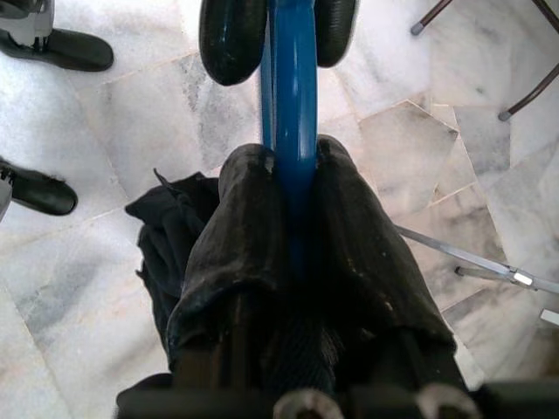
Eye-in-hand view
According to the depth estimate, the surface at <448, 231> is 102.0 cm from the camera.
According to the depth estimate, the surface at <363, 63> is 89.1 cm from the camera.
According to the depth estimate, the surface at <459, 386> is 6.2 cm from the camera.
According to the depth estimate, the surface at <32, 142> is 66.3 cm from the camera.
